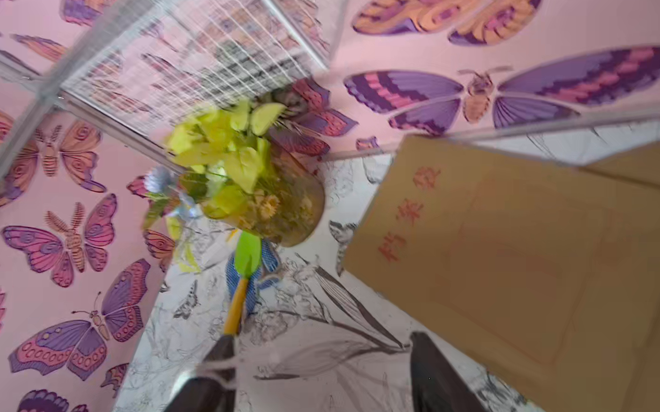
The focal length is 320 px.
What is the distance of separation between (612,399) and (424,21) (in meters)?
0.386

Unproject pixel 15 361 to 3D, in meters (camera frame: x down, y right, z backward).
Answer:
(0.292, -0.641, -0.664)

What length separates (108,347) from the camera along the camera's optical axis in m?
0.799

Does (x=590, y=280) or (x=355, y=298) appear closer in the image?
(x=590, y=280)

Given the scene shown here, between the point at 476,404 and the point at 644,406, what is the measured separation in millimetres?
348

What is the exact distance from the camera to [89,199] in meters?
0.755

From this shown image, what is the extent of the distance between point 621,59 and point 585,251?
195 millimetres

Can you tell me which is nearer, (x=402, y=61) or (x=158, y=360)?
(x=402, y=61)

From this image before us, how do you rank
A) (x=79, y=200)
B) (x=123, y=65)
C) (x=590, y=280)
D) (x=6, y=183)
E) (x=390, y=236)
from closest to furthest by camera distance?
(x=590, y=280) < (x=390, y=236) < (x=123, y=65) < (x=6, y=183) < (x=79, y=200)

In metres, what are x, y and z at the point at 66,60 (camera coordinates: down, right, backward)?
(-0.232, -0.449, -0.507)

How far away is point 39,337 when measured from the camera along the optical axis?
69.2 centimetres

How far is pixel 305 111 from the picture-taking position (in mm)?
551

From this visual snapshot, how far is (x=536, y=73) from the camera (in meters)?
0.374

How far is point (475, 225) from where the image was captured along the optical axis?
42.5 cm

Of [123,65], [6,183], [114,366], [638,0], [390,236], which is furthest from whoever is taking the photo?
[114,366]

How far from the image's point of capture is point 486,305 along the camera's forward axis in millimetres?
389

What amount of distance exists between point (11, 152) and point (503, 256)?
2.953 feet

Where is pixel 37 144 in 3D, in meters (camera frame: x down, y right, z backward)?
(-0.128, -0.644, -0.671)

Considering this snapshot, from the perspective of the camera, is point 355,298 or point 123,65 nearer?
point 355,298

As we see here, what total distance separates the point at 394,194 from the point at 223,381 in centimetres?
44.8

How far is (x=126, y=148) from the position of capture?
0.817 meters

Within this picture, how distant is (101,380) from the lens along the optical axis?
790 millimetres

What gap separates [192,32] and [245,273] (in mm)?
408
